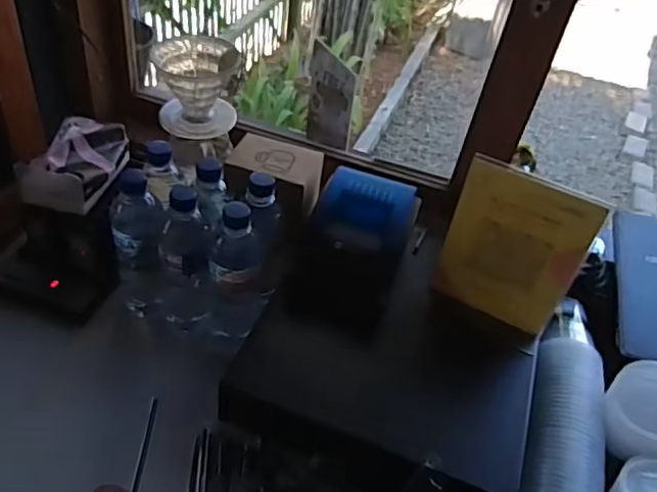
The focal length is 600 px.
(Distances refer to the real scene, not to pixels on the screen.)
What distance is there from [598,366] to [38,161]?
74.8cm

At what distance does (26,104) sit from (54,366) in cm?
37.7

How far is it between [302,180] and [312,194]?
0.024 metres

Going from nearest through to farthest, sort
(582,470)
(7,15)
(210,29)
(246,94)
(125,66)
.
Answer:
1. (582,470)
2. (7,15)
3. (125,66)
4. (246,94)
5. (210,29)

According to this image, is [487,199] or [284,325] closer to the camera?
[487,199]

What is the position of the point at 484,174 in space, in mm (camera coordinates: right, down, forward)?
(172, -80, 677)

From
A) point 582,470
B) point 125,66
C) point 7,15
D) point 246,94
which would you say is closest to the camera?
point 582,470

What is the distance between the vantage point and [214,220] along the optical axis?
2.382 ft

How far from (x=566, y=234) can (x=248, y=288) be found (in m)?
0.373

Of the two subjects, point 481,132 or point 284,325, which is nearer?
point 284,325

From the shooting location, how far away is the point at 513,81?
2.670ft

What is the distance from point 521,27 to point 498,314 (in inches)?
14.38

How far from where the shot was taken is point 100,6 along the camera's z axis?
36.26 inches

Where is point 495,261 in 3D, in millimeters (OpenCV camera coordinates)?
(202, 19, 746)

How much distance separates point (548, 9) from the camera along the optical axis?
29.85 inches

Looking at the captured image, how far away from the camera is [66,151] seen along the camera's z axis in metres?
0.765

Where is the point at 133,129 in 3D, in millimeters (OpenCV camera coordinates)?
(-355, -213, 1075)

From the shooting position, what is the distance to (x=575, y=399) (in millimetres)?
723

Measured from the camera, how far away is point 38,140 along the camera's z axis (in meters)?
0.885

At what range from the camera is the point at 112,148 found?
843 millimetres

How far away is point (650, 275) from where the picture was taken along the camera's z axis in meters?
0.915

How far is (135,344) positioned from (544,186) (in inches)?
21.93

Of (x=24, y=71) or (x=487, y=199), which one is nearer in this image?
(x=487, y=199)
